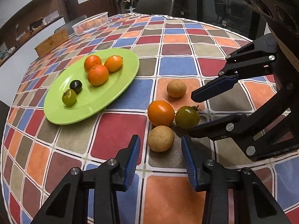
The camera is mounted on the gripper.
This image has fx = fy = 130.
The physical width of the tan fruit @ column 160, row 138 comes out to 2.7 centimeters.
